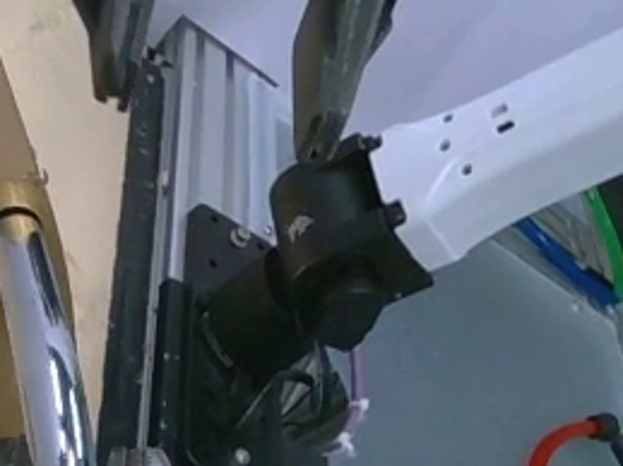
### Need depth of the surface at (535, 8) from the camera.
Its depth is about 0.833 m.

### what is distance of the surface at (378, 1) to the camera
Looks like 0.219 m.

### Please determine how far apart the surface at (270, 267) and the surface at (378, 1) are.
The distance is about 0.378 m.

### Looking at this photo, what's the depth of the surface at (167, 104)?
The surface at (167, 104) sits about 0.741 m away.

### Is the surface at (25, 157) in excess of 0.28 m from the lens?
No

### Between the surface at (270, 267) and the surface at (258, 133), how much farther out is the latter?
Depth difference is 0.217 m.

